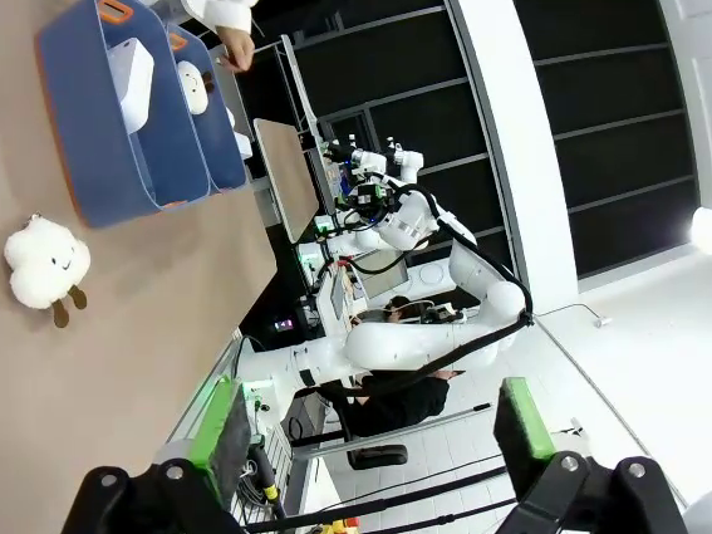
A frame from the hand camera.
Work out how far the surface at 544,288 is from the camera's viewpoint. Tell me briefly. Estimated at 361.2 cm.
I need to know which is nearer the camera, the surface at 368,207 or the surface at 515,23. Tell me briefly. The surface at 368,207, by the look of it.
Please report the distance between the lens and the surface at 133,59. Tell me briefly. 45.1 cm or so.
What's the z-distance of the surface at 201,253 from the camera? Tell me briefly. About 72.9 cm.
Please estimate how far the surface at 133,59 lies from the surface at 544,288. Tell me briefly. About 368.4 cm, straight-line.
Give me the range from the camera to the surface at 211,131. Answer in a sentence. The depth is 77.2 cm.
